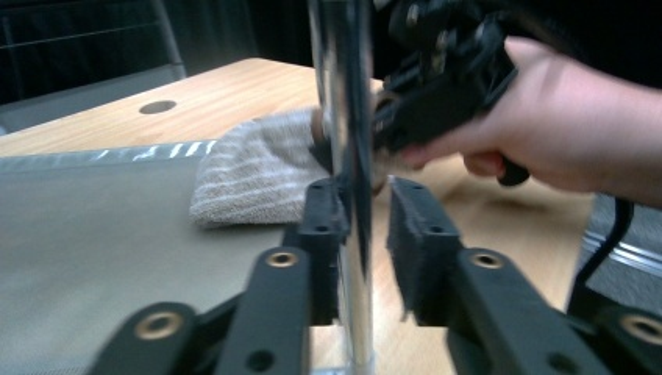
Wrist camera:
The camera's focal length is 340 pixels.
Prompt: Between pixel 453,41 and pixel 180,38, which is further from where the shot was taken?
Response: pixel 180,38

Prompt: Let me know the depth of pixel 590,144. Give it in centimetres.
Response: about 20.0 centimeters

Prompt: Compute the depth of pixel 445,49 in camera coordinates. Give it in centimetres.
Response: about 18.9 centimeters

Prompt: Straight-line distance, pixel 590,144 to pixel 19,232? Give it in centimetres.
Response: about 41.5 centimeters

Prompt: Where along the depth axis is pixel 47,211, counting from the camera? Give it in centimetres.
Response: about 29.2 centimeters

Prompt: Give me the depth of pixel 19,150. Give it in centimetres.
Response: about 39.3 centimeters

